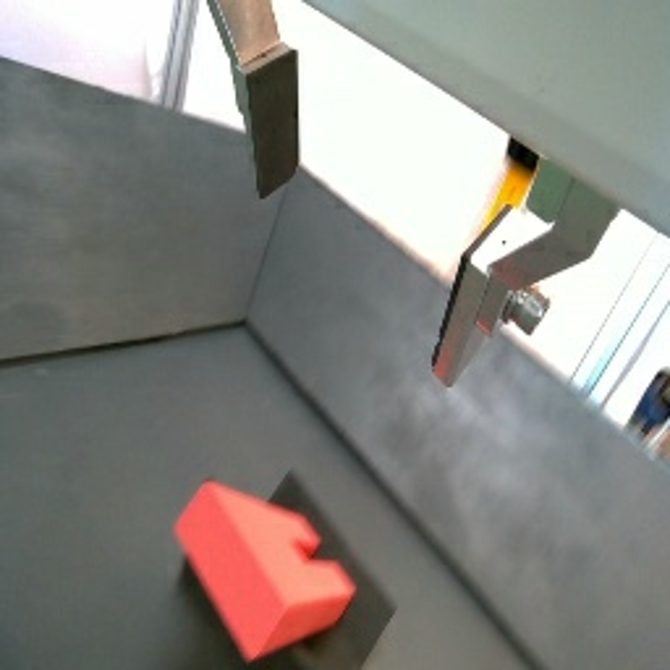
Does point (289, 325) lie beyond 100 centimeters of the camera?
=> No.
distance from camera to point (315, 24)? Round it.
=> Close to 72 centimeters.
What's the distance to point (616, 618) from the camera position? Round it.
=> That's 37 centimeters.
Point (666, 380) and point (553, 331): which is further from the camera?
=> Point (666, 380).
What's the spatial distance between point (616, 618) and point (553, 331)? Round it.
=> 27 centimeters or so.
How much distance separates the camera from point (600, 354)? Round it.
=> Depth: 50 centimeters.
